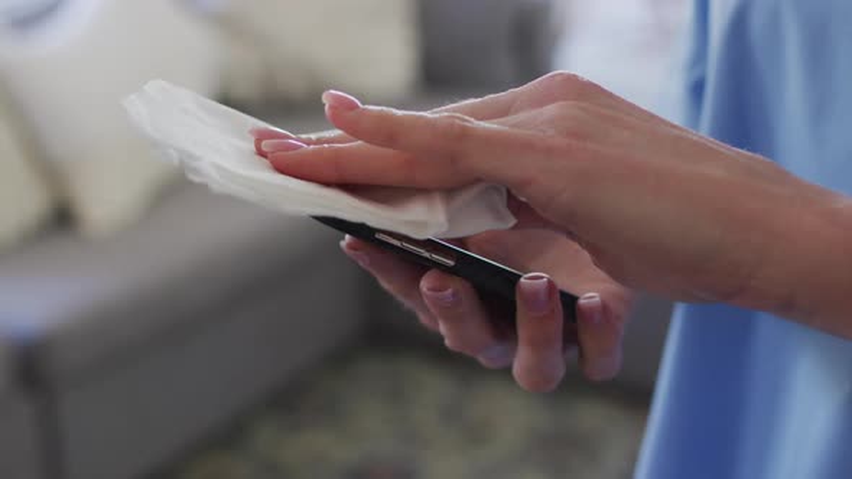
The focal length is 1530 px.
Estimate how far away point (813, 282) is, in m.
0.497
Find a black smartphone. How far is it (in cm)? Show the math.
Position in the image: (449, 263)
Edges: (314, 217), (574, 309)
Apparent size = √((574 − 314)² + (309 − 217)²) = 276 px
Real size ≈ 11.0 cm
Depth = focal length × real size ÷ apparent size = 1530 × 11.0 ÷ 276 = 61.0 cm
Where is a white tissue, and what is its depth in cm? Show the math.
Position in the image: (257, 182)
Edges: (130, 116), (509, 225)
Apparent size = √((509 − 130)² + (225 − 116)²) = 394 px
Real size ≈ 14.0 cm
Depth = focal length × real size ÷ apparent size = 1530 × 14.0 ÷ 394 = 54.4 cm
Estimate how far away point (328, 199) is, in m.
0.523
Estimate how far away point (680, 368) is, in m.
0.638
